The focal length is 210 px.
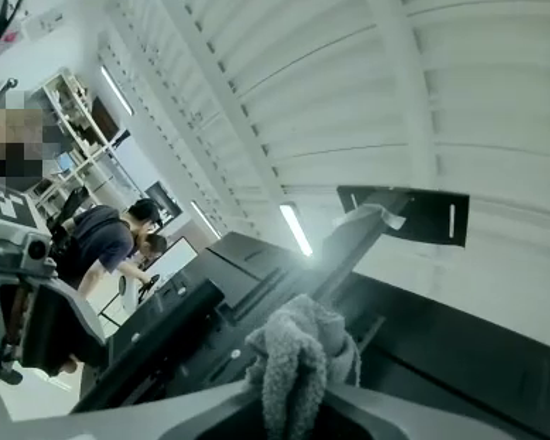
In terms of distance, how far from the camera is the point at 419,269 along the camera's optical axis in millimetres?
1671

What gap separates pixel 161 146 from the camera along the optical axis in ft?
15.214

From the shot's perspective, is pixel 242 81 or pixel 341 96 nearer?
pixel 341 96

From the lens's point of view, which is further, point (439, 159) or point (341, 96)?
point (341, 96)

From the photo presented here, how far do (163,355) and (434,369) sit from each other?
35.4 cm

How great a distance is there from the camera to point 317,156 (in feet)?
6.524

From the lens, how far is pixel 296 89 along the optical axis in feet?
5.565

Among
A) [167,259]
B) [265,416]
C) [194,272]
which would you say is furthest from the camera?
[167,259]

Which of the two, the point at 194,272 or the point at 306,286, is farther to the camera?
the point at 194,272

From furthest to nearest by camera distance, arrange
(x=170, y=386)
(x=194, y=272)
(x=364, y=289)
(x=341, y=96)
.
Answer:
(x=341, y=96), (x=194, y=272), (x=364, y=289), (x=170, y=386)

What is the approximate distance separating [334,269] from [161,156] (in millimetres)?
5391

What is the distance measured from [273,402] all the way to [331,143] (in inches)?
75.77

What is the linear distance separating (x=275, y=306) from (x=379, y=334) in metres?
0.152

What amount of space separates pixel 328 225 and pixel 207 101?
222.4 centimetres

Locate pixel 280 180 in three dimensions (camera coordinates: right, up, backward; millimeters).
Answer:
(67, 487, -2657)

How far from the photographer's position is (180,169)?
16.050 ft

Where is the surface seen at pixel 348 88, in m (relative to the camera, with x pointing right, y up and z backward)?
(0.482, 0.926, -1.375)

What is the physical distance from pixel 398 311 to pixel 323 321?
241 mm

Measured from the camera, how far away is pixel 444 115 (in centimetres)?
99.8

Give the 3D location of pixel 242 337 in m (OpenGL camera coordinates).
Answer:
(-0.040, -0.134, -0.222)

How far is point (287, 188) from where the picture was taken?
2654 mm

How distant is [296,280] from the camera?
26.3 cm

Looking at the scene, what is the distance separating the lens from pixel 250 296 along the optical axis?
1.202ft
